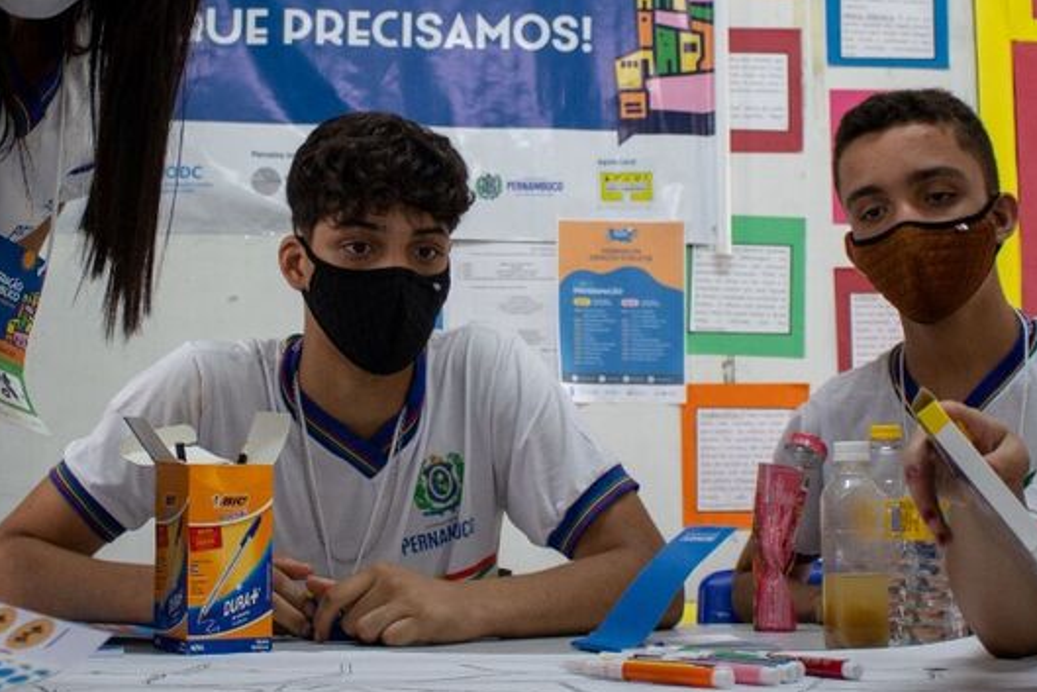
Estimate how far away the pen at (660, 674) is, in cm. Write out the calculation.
Edge pixels: (568, 664), (733, 680)
Actual size across the view ≈ 12.4 cm
Size in pixels = √((733 - 568)² + (680 - 664)²) = 166 px
Focal length ≈ 1570 px
Distance = focal length · actual size / size in pixels = 1570 · 12.4 / 166 = 117.3 cm
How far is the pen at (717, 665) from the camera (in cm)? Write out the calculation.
Edge pixels: (626, 667), (804, 670)
Actual size across the view ≈ 14.1 cm
Size in pixels = √((804 - 626)² + (670 - 667)²) = 178 px
Distance = focal length · actual size / size in pixels = 1570 · 14.1 / 178 = 124.4 cm
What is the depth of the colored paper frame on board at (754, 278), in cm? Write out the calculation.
Edge pixels: (744, 214), (744, 357)
Actual size across the view ≈ 24.8 cm
Size in pixels = 357 - 214 = 143 px
Distance = focal length · actual size / size in pixels = 1570 · 24.8 / 143 = 272.3 cm
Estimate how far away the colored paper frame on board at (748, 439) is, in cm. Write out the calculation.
Edge pixels: (743, 381), (743, 526)
Actual size across the view ≈ 24.9 cm
Size in pixels = 526 - 381 = 145 px
Distance = focal length · actual size / size in pixels = 1570 · 24.9 / 145 = 269.6 cm
